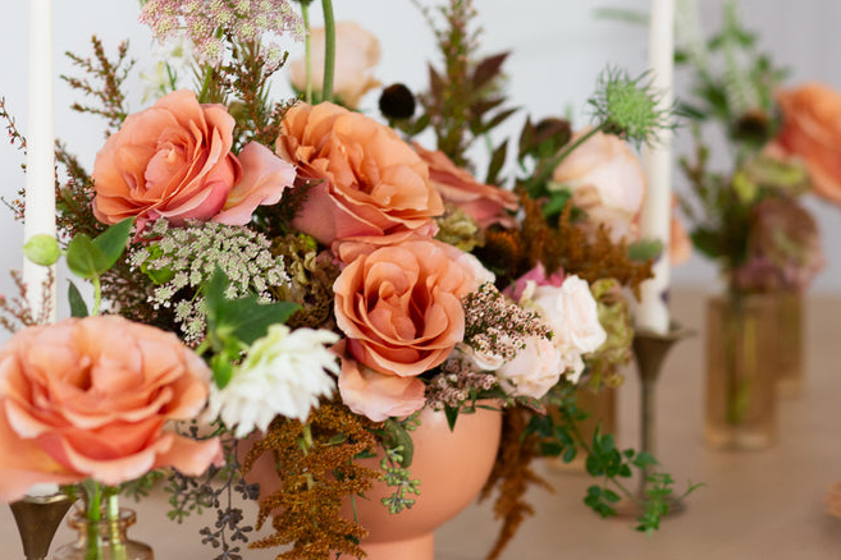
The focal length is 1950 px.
Query: What size is the tan ribbed glass vase at column 743, row 371 along its longest edge? Give it in metres. A rough figure will do.
Result: 0.1
